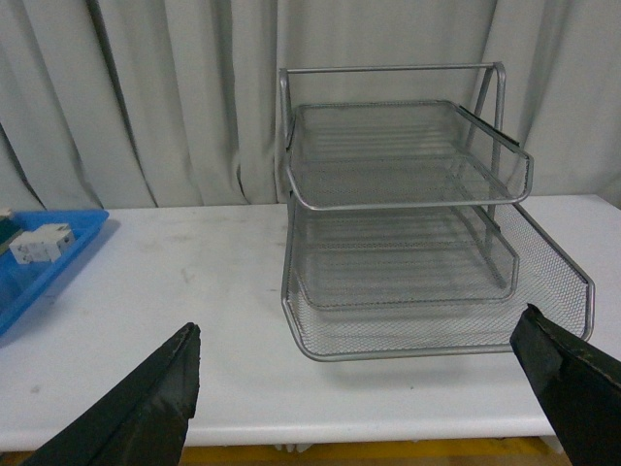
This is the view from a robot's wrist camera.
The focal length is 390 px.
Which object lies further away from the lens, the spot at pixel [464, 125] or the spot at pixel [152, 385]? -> Comparing the spot at pixel [152, 385] and the spot at pixel [464, 125], the more distant object is the spot at pixel [464, 125].
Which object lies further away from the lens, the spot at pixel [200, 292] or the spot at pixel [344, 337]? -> Comparing the spot at pixel [344, 337] and the spot at pixel [200, 292], the more distant object is the spot at pixel [200, 292].
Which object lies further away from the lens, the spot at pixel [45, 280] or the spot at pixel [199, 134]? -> Comparing the spot at pixel [199, 134] and the spot at pixel [45, 280], the more distant object is the spot at pixel [199, 134].
